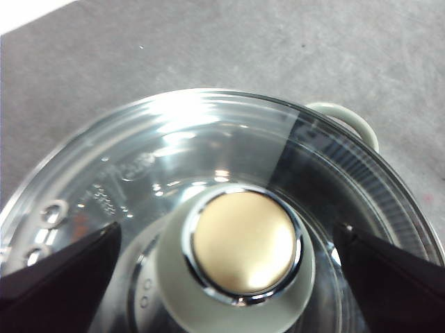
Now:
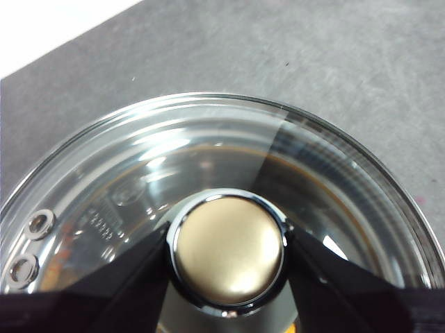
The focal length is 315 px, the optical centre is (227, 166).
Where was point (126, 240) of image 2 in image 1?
[130, 215]
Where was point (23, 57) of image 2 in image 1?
[25, 15]
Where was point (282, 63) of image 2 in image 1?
[298, 44]
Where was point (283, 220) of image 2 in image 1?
moved
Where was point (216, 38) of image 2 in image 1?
[231, 11]
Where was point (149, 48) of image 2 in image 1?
[160, 15]
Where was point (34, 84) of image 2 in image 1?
[36, 45]
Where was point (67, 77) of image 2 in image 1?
[71, 39]
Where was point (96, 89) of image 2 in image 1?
[101, 55]
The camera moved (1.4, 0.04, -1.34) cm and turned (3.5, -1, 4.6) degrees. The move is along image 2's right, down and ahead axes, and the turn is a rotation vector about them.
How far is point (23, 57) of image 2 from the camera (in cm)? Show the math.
In image 1: (25, 15)
Lens distortion: small
Corrected for the turn = (25, 15) rotated by (-3.5, 1, -4.6) degrees = (27, 55)
Disparity in x = 27 − 23 = 4 px, too small to triangulate
Depth ≈ 46.1 cm
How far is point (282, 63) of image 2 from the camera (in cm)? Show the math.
In image 1: (298, 44)
Lens distortion: small
Corrected for the turn = (298, 44) rotated by (-3.5, 1, -4.6) degrees = (293, 60)
Disparity in x = 293 − 282 = 11 px
Pixels from centre = 293 − 227 = 66 px
Depth = (focal length × move right − pixels from centre × move ahead) / disparity = (315 × 1.4 − 66 × (-1.34)) / 11 = (441 − (-88.44)) / 11 = 529.44 / 11 = 48.1 cm
